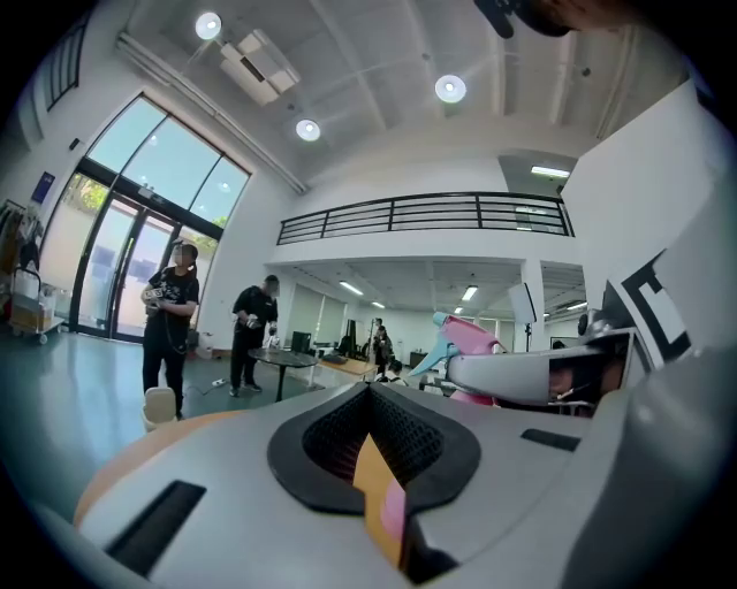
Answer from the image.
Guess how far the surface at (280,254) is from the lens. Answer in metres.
3.254 metres
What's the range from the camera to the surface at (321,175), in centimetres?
344.2 centimetres
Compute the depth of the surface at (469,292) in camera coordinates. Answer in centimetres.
299.4 centimetres
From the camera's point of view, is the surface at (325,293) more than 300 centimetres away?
Yes
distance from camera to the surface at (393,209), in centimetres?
259.0 centimetres
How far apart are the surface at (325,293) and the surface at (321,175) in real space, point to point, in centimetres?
335.2 centimetres
